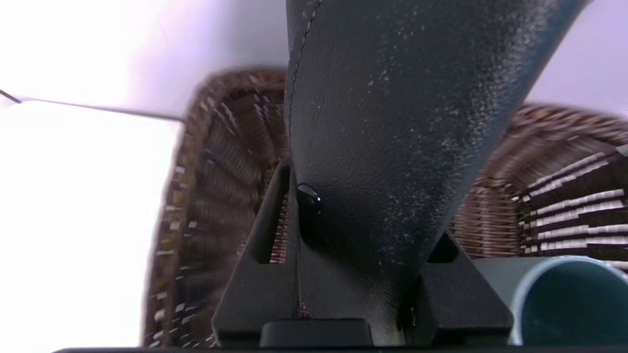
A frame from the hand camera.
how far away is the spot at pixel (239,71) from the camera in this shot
0.198 m or so.

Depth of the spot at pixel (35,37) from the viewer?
Around 0.211 m.

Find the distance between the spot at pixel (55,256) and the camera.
Approximately 0.266 m.

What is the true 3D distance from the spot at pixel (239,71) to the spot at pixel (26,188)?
It comes to 0.241 m.

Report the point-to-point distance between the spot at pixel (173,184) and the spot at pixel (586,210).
Around 0.280 m, point to point.

